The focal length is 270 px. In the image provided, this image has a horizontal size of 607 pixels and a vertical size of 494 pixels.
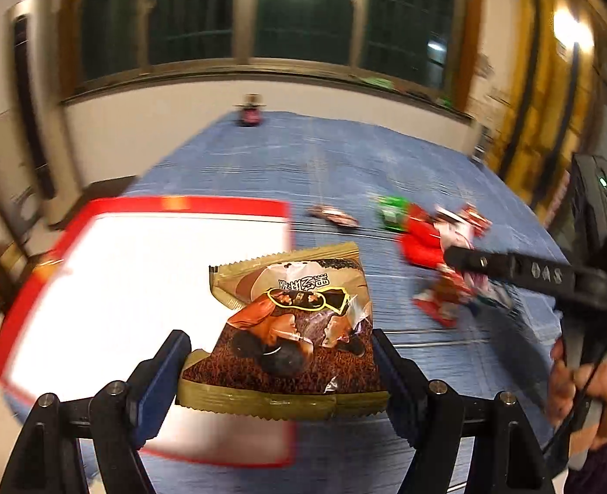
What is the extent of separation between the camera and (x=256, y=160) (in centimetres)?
47.0

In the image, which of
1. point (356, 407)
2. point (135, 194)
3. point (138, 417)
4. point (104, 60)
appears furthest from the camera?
point (104, 60)

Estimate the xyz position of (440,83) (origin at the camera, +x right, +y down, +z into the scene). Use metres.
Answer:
(0.874, -1.009, 1.287)

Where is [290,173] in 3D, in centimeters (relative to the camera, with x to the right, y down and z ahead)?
(-2.0, -12.3, 43.7)

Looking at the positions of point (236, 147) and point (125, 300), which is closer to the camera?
point (125, 300)

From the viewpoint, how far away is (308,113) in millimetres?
1338

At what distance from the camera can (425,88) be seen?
1297mm

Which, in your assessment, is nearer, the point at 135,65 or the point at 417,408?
the point at 417,408

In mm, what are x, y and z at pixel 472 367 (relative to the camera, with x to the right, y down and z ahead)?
(169, 113, 206)

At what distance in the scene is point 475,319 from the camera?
0.252 metres

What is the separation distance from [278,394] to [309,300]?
4.1 cm

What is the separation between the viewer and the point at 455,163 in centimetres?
54.7

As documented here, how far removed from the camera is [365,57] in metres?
1.247

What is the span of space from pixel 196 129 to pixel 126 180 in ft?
1.997

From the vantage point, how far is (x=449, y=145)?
4.594 ft

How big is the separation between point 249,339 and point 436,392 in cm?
6.8

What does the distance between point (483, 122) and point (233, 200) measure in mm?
1723

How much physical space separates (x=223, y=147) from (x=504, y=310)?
563 millimetres

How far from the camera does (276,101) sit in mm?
1300

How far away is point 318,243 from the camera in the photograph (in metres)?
0.314

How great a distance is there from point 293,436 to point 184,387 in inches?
4.25

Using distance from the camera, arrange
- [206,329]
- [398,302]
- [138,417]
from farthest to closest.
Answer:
[398,302] → [206,329] → [138,417]

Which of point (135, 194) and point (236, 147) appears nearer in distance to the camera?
point (135, 194)
